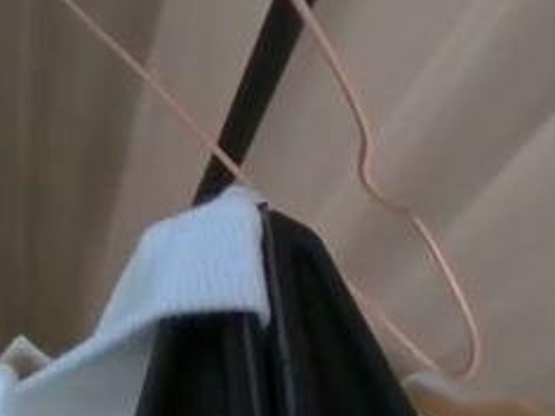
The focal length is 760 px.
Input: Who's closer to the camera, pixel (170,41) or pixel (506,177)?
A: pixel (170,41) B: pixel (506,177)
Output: A
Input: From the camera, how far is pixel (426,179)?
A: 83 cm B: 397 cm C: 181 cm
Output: A
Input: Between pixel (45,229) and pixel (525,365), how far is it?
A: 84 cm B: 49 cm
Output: A
